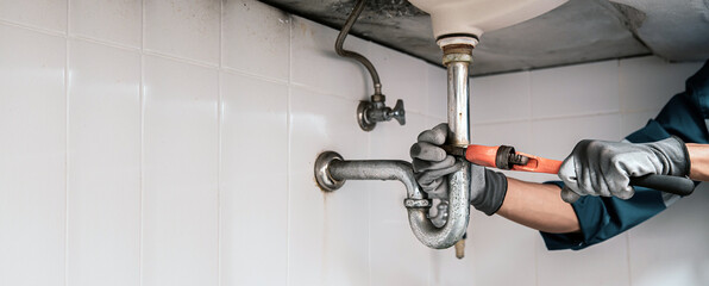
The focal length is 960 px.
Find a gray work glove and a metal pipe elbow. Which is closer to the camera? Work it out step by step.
Gray work glove: at (619, 166), depth ≈ 127.8 cm
Metal pipe elbow: at (414, 194), depth ≈ 145.5 cm
Depths: 127.8 < 145.5
Closer: gray work glove
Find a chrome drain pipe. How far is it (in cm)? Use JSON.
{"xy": [459, 129], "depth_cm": 138.8}
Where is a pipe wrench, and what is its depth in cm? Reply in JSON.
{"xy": [553, 166], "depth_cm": 130.4}
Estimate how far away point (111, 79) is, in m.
1.264
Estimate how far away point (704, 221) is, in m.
1.819
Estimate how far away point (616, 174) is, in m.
1.278
